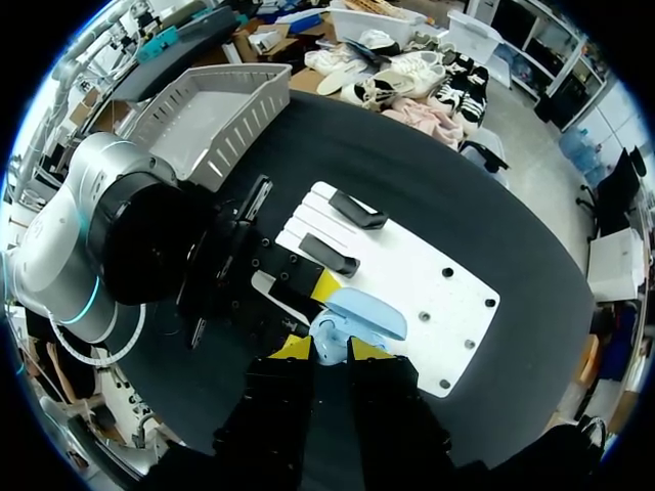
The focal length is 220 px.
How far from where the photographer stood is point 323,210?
263mm

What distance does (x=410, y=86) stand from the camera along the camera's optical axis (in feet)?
1.683

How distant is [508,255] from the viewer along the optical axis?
0.797 ft

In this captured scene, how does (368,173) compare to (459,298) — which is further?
(368,173)

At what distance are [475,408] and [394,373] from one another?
290 millimetres

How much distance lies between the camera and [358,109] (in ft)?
0.983

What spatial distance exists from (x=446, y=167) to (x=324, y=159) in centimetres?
18.2

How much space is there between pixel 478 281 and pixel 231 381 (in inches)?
14.15

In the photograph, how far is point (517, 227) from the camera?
0.815 ft

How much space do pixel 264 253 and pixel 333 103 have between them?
0.320 meters

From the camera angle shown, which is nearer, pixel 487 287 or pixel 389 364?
pixel 389 364

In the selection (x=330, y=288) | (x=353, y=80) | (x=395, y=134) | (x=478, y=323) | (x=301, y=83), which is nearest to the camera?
(x=330, y=288)

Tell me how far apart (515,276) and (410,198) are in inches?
7.99

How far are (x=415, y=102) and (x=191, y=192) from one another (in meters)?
0.648

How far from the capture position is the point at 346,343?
0.350ft

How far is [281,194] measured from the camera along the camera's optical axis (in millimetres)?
278

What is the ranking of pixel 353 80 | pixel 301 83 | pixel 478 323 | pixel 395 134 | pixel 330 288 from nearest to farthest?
pixel 330 288, pixel 478 323, pixel 395 134, pixel 353 80, pixel 301 83

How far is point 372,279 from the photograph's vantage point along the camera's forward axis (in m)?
0.245

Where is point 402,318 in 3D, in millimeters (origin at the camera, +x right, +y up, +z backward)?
(37, -33, -107)

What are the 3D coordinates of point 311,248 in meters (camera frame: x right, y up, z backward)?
(-0.022, 0.009, -0.230)

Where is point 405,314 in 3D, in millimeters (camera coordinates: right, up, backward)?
(86, -67, -235)

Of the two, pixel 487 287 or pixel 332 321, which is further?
pixel 487 287

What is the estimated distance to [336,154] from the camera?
0.934 ft
